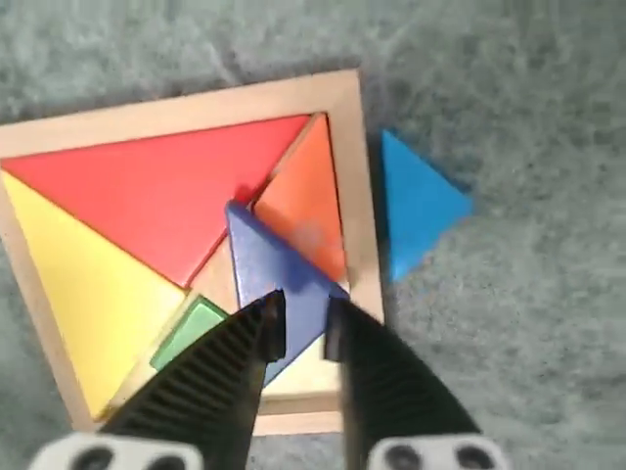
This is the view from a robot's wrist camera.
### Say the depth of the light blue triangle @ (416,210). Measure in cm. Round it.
13

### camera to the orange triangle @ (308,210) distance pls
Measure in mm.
132

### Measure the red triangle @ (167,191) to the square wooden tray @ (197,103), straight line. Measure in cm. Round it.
3

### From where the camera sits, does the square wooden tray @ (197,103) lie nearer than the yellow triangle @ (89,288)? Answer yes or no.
yes

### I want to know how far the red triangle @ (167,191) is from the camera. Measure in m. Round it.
0.13

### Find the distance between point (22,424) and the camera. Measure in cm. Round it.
18

